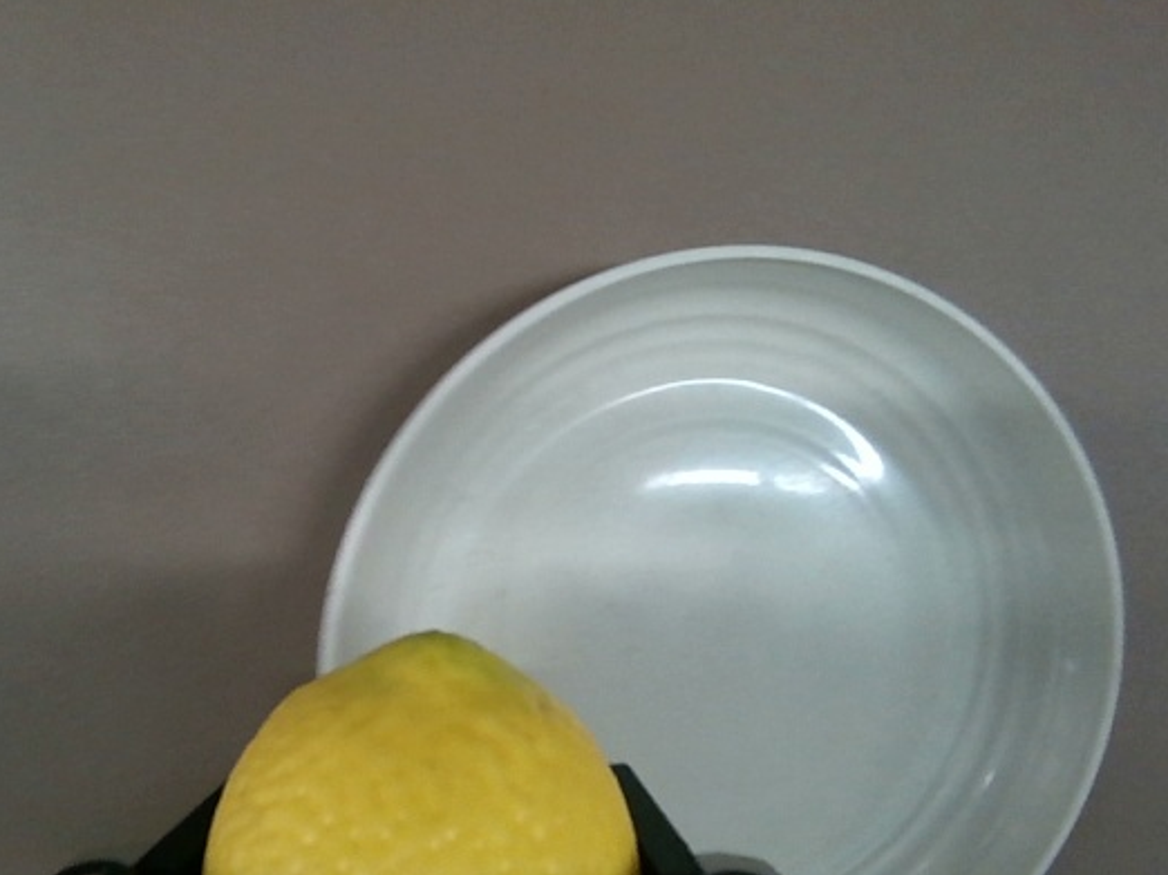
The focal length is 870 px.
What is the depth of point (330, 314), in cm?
20.9
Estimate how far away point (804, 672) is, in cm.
22.6
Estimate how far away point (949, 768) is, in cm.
23.0
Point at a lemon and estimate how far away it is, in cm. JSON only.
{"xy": [421, 855], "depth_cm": 9.9}
